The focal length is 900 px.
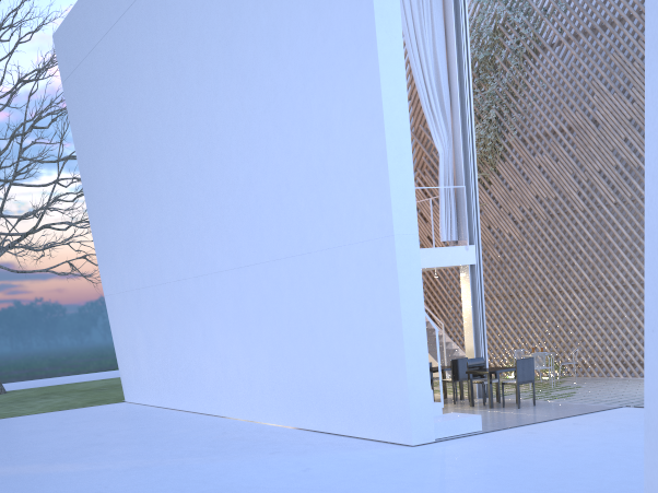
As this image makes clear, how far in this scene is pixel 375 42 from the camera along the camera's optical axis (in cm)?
660

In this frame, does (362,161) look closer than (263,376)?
Yes

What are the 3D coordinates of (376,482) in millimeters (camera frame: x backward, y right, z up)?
(-5237, 254, -1271)

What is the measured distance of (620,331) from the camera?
9760 millimetres

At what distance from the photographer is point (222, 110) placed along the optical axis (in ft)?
29.2

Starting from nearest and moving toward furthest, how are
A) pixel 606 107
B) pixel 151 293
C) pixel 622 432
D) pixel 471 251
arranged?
pixel 622 432, pixel 471 251, pixel 606 107, pixel 151 293

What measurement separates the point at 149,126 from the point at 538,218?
4.17 metres

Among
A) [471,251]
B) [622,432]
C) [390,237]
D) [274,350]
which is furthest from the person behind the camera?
[471,251]

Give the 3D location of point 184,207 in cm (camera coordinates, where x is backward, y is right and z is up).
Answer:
(-1004, -142, 32)

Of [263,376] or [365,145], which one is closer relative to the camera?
[365,145]

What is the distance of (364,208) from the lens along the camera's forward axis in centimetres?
685

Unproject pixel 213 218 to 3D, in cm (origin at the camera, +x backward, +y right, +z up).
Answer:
(-937, -106, 21)

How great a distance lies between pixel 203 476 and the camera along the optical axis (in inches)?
241

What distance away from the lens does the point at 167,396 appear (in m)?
11.4

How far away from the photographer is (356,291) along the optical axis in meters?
7.03

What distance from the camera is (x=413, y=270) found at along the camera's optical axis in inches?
259

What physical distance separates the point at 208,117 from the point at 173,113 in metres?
0.88

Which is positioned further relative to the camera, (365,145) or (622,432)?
(365,145)

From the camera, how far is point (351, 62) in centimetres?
688

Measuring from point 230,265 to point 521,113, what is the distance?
12.6 feet

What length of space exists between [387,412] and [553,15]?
539cm

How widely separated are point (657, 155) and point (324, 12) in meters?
5.50

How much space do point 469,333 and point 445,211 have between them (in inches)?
43.2
